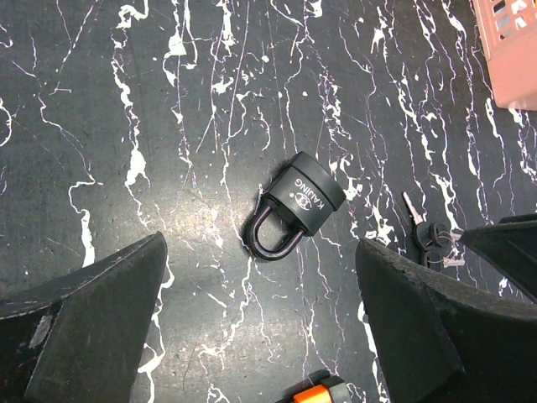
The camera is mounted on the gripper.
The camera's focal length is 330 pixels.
After mirroring the image left-to-right, would the black padlock at [304, 195] sit to the left or right of the key at [416, 217]?
A) left
B) right
B
Poking the key at [416, 217] so it drifts toward the black padlock at [304, 195]: right or left side, as the camera sees it?
A) right
B) left
A
